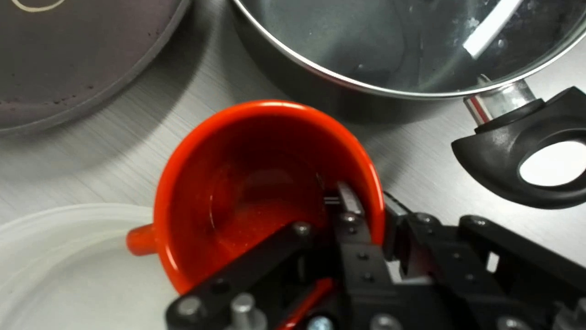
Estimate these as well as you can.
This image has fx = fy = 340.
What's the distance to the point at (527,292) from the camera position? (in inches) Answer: 4.0 inches
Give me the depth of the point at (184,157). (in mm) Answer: 142 millimeters
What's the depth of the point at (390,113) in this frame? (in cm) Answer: 21.7 centimeters
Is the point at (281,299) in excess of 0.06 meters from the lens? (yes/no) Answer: Yes
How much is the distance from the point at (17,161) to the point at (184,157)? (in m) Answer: 0.241 meters
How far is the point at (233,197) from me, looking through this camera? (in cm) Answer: 20.6 centimeters
